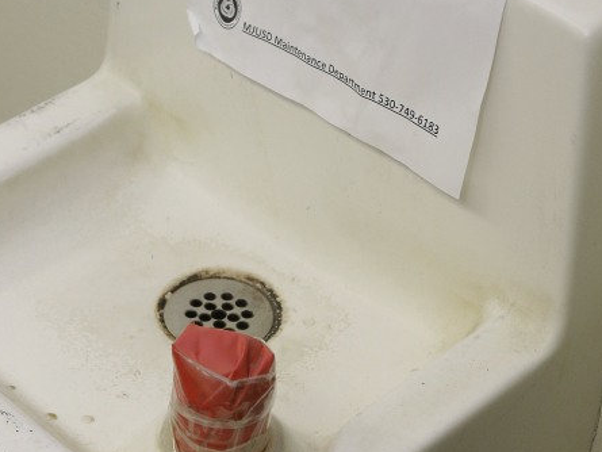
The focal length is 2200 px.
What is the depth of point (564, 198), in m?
0.97
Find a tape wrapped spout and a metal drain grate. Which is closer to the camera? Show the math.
Tape wrapped spout: at (221, 398), depth ~ 92.6 cm
Metal drain grate: at (221, 305), depth ~ 109.0 cm
Depths: 92.6 < 109.0
Answer: tape wrapped spout
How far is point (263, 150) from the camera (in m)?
1.11
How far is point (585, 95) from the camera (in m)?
0.94
